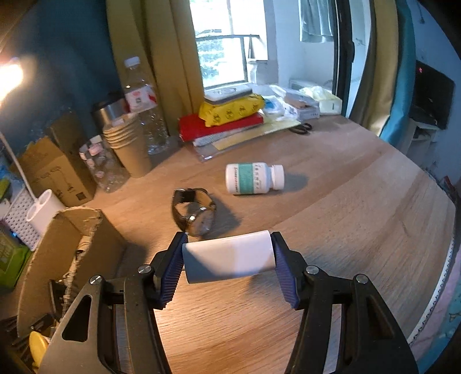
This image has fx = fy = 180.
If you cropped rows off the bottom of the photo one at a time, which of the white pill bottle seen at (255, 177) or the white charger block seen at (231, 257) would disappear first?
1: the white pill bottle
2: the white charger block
2
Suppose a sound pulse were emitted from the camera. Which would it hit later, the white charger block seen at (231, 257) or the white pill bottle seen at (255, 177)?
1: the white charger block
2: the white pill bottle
2
